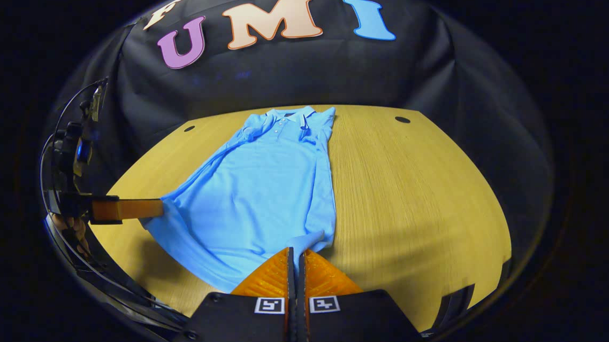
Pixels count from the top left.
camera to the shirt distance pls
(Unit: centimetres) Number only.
27.9
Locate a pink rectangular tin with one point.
Not visible.
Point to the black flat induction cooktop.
Black flat induction cooktop not found.
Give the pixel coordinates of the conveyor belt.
Not in view.
